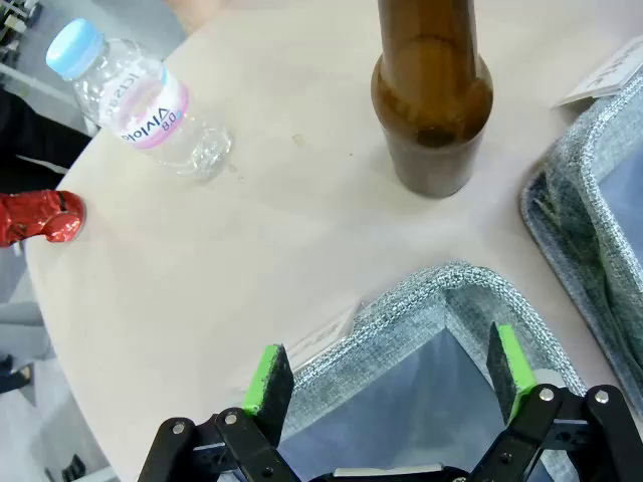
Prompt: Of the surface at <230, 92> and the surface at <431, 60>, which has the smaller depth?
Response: The surface at <431, 60>

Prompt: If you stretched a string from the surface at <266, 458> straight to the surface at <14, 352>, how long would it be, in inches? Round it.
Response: About 76 inches

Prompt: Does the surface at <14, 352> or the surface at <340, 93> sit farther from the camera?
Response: The surface at <14, 352>

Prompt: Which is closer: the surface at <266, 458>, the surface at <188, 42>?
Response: The surface at <266, 458>

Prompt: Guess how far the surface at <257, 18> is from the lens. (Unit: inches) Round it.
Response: About 12 inches

